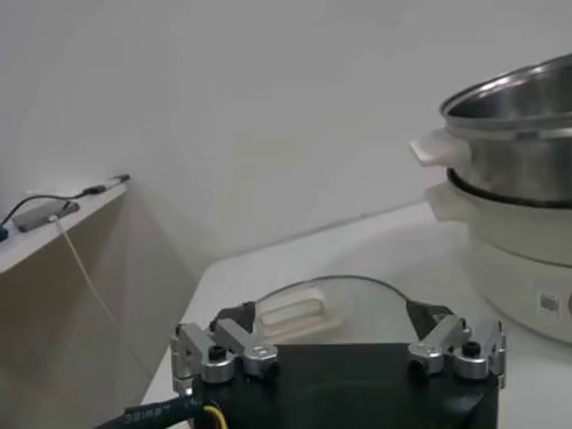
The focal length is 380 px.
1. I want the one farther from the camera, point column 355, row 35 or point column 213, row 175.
point column 213, row 175
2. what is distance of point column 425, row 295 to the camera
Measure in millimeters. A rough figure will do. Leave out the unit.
471
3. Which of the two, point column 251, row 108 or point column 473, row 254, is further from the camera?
point column 251, row 108
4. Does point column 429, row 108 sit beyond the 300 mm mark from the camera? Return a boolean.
True
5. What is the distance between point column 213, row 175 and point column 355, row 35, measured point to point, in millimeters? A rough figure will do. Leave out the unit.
358
